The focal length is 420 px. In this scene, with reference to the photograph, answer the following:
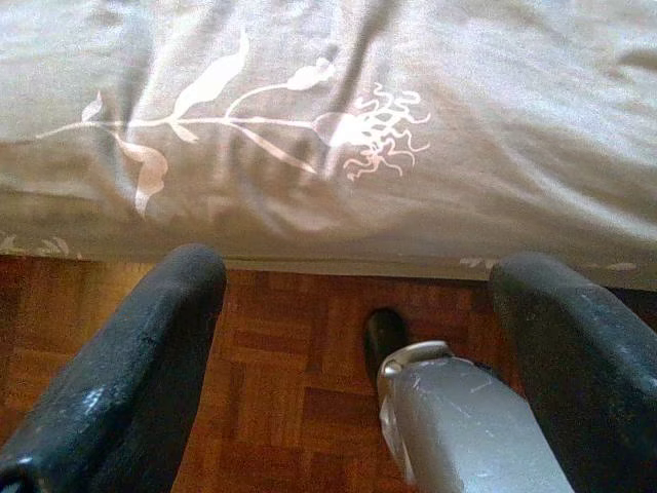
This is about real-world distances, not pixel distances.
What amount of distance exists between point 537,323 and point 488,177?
17.7 cm

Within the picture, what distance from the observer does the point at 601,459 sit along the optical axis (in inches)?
2.57

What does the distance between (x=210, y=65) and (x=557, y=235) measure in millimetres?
243

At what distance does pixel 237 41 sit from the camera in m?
0.254

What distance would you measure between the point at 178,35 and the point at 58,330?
2.195 ft

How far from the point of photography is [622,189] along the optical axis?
0.760 ft

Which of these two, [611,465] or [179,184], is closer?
[611,465]

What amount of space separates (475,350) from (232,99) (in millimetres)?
588

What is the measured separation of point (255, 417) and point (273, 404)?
0.128ft

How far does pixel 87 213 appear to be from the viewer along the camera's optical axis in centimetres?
29.0

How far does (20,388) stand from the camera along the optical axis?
0.728 meters

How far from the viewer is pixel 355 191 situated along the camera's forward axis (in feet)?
0.844

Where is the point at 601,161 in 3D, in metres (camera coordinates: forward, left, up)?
(0.229, -0.157, 0.048)

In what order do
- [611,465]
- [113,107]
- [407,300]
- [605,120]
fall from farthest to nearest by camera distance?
[407,300] > [113,107] > [605,120] > [611,465]

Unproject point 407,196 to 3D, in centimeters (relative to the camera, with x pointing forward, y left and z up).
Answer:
(25.3, -5.0, 3.1)

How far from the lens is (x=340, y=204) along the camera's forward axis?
26.2cm

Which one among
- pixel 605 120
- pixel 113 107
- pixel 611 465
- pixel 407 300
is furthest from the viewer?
pixel 407 300

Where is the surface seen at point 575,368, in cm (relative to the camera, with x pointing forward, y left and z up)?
(7.0, -4.3, -2.1)

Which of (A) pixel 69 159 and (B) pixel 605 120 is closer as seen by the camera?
(B) pixel 605 120

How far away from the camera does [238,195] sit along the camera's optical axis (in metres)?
0.266

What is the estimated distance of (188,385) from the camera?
0.079 meters

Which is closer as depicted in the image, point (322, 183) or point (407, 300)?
point (322, 183)
